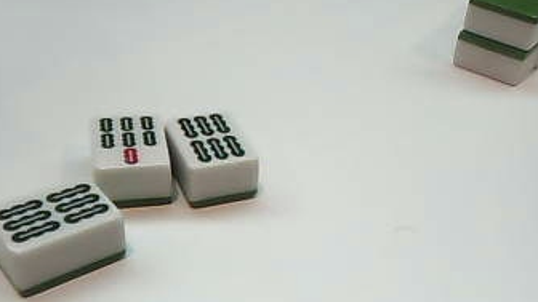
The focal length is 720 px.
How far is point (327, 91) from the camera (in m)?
0.42
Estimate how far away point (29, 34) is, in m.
0.44
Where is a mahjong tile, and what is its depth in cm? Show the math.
Pixel: (52, 235)
Edge pixels: (39, 192), (74, 276)
Apparent size = √((74 − 39)² + (276 − 192)²) = 91 px
True size ≈ 3.6 cm
Depth = focal length × true size / apparent size = 720 × 3.6 / 91 = 28.5 cm
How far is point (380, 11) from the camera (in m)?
0.51
